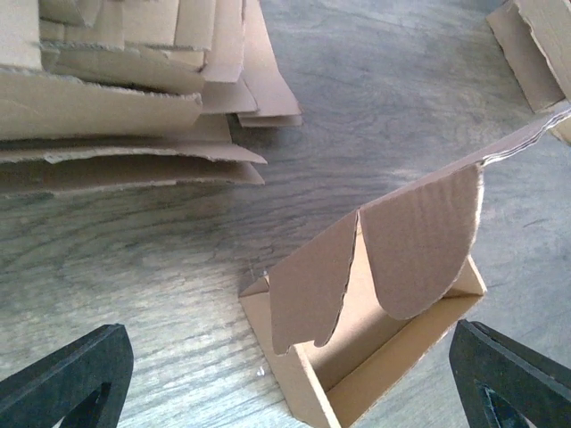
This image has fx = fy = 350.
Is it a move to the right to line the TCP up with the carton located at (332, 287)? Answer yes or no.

yes

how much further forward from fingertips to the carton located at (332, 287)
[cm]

5.5

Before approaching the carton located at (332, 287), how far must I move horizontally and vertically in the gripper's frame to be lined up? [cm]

right: 1.8, then down: 2.1

